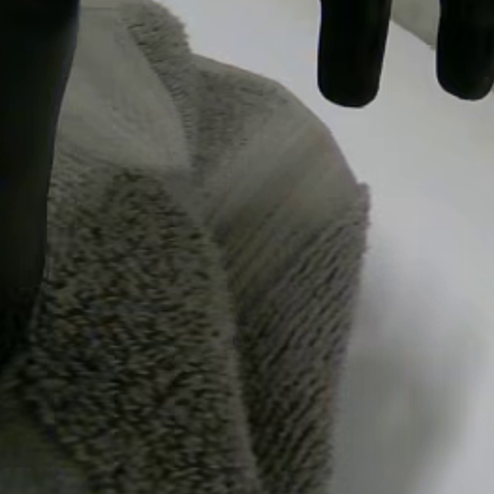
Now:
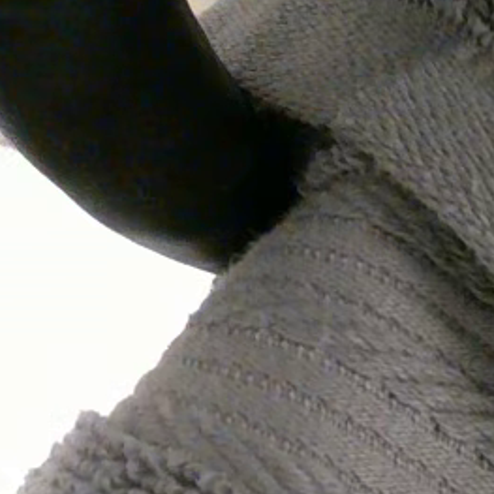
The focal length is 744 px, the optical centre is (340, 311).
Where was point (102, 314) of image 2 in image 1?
out of view
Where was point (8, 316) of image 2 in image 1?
out of view
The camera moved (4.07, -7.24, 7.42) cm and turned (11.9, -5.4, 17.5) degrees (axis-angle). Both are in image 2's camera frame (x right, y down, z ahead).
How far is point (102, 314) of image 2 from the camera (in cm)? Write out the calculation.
In image 1: out of view, so can't triangulate
Estimated depth ≈ 37.5 cm
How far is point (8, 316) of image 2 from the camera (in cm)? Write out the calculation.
In image 1: out of view, so can't triangulate
Estimated depth ≈ 35.1 cm
